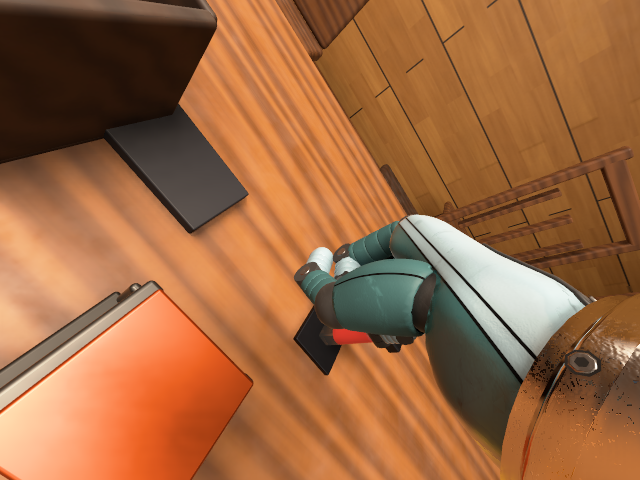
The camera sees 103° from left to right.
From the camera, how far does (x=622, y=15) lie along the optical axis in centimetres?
131.3

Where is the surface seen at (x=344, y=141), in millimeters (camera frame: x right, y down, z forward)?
(55, -222, 579)

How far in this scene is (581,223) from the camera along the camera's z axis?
187.0 centimetres

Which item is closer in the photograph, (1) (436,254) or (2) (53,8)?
(1) (436,254)

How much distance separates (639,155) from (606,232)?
0.55 meters

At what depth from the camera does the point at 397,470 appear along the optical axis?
372 mm

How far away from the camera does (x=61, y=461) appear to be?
0.341 ft

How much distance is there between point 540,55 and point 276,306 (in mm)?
2144

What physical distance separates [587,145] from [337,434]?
2289 millimetres

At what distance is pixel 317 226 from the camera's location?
41.9 centimetres

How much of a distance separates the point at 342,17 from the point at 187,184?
4.080ft

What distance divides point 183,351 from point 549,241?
2.66m

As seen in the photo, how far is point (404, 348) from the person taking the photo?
0.48 meters

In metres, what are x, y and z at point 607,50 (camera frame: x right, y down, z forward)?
(1.559, -1.028, 1.394)

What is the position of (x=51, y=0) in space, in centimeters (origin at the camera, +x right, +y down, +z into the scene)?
(-13.2, -11.8, 12.7)

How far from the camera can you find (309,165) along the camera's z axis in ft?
1.50

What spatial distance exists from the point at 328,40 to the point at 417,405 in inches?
55.35

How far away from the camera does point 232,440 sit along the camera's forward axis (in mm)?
237

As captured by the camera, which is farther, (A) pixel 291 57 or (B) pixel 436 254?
(A) pixel 291 57

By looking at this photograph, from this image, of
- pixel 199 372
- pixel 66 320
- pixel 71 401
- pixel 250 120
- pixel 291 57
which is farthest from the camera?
pixel 291 57

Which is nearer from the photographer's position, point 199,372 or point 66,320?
point 199,372

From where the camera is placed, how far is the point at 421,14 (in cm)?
163.3

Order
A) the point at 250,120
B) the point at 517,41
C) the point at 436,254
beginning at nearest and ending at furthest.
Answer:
the point at 436,254 < the point at 250,120 < the point at 517,41
